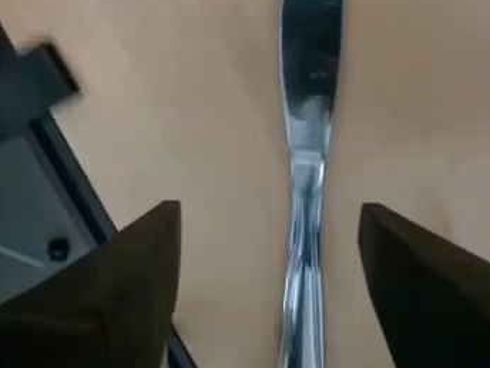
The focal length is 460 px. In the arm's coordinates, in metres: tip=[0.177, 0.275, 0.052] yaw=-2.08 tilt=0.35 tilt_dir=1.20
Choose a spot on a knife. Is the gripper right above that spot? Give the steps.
Knife: pixel (312, 93)
Going straight down, the gripper lands at: (313, 135)
Gap right in the picture ≈ -0.002 m
Gap up in the picture ≈ 0.015 m
Picture right, in the arm's axes = (cos(yaw), sin(yaw)) = (cos(-2.08), sin(-2.08)) = (-0.487, -0.873)
Picture up, in the arm's axes = (-sin(yaw), cos(yaw)) = (0.873, -0.487)
Move = gap right · picture right + gap up · picture up = -0.002 · (-0.487, -0.873) + 0.015 · (0.873, -0.487) = (0.014, -0.006) m
New position = tip + move = (0.177, 0.275) + (0.014, -0.006) = (0.191, 0.269) m
Distance to move = √(0.014² + (-0.006)²) = 0.015 m
Lined up (within 0.02 m)? 0.015 < 0.02, so yes
